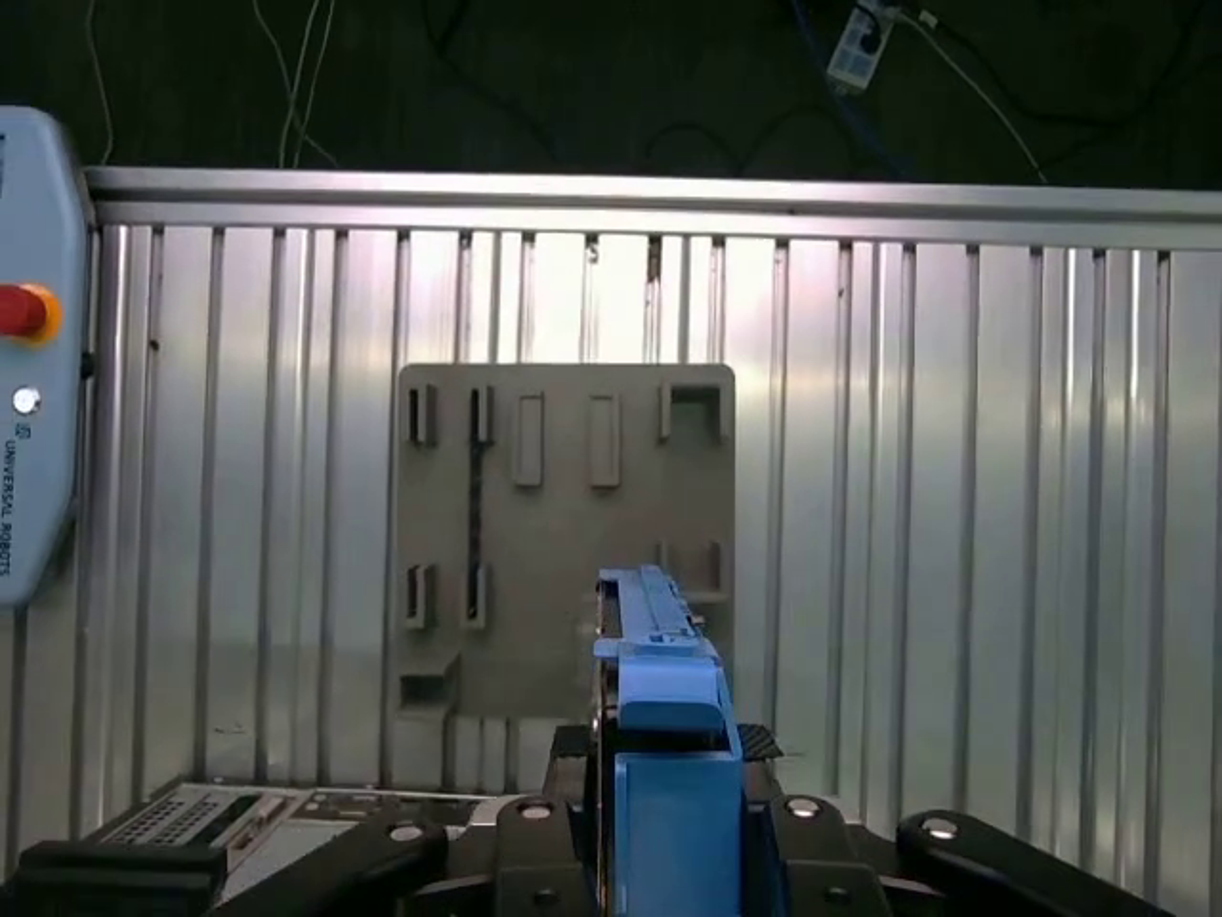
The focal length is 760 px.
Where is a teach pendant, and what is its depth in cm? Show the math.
Pixel: (29, 365)
Endpoints: (46, 115), (46, 566)
Size in the image = 566 - 115 = 451 px
Actual size ≈ 26.9 cm
Distance = focal length · actual size / size in the image = 760 · 26.9 / 451 = 45.3 cm
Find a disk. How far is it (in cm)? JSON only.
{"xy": [659, 690], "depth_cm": 12.8}
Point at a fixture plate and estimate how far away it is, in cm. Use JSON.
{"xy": [564, 537], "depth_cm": 46.6}
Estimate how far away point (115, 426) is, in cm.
48.2
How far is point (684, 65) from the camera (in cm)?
130.9
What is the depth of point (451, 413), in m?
0.47
